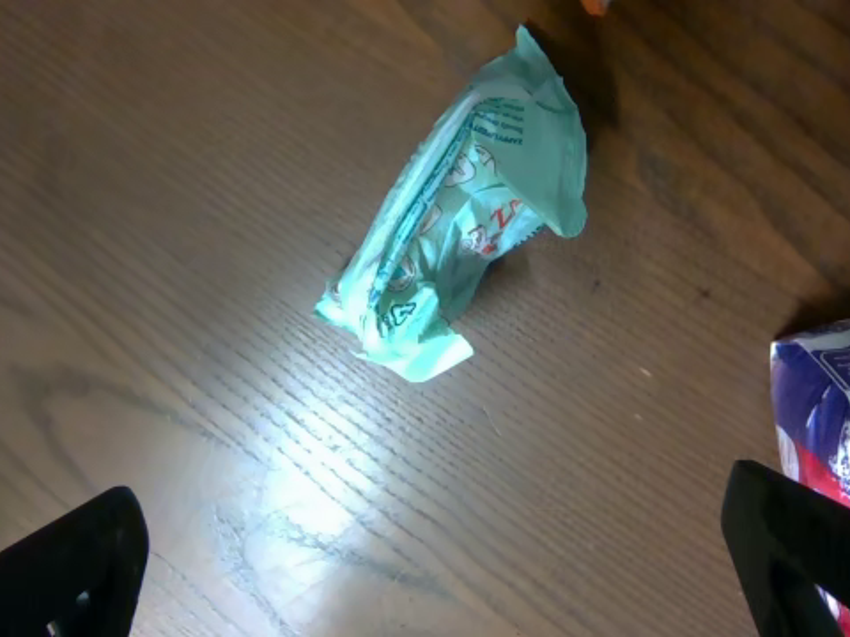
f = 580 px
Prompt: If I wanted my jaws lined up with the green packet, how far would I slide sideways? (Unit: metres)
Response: Right: 0.009 m.

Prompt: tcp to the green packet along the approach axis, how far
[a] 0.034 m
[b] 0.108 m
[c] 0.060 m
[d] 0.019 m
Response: b

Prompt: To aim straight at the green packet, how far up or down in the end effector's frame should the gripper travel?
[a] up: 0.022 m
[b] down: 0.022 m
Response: a

